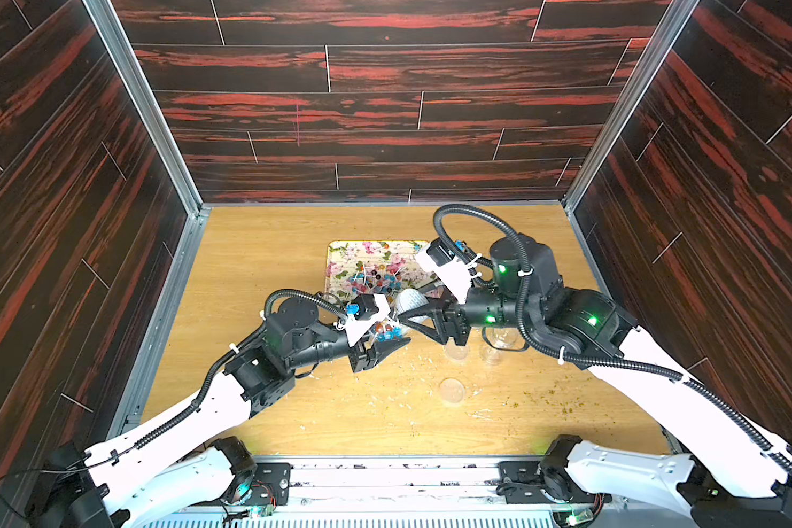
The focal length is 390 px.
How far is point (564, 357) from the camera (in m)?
0.452
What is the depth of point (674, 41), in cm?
84.4
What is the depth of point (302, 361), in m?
0.591
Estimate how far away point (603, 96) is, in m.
0.975
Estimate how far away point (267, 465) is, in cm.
76.8
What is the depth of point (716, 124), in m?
0.732
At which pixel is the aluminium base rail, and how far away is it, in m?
(348, 492), 0.751 m
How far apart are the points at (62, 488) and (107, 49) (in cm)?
83.6
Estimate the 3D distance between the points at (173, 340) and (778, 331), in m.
1.175
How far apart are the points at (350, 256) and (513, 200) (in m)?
0.547
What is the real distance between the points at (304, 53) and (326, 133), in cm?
21.3
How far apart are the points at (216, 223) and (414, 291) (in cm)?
79.3
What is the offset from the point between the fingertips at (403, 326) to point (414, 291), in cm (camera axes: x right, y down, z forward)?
1.4, -6.4, -4.2
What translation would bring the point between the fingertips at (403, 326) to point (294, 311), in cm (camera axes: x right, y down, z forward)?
-16.4, -4.6, -11.8
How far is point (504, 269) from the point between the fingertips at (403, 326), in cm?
25.1
